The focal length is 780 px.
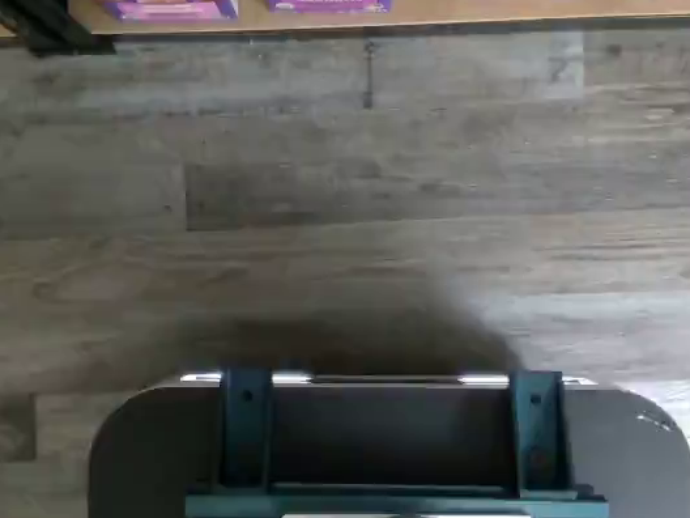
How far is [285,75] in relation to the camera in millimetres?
992

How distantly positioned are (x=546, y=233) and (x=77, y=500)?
67.4 cm

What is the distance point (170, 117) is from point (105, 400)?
1.199 ft

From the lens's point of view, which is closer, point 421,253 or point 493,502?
point 493,502

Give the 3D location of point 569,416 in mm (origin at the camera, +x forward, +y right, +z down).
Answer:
(662, 187, 131)

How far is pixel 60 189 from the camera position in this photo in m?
0.992

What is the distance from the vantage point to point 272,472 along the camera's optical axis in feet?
2.134

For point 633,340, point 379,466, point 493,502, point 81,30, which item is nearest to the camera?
point 493,502

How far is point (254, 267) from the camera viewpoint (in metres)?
0.986

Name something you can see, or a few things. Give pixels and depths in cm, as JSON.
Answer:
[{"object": "pale wooden shelf board", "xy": [427, 7], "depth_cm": 92.1}]

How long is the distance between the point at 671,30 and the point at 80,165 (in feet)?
2.476

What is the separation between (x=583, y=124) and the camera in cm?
98.9

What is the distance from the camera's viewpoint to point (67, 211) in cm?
99.1

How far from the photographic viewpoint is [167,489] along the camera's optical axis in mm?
652

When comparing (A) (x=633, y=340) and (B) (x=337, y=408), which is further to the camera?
(A) (x=633, y=340)

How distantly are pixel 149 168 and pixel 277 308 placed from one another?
23.9 cm

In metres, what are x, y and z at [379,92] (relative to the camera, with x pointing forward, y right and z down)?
(0.990, 0.043, -0.208)

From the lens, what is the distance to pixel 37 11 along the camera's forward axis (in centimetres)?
83.4
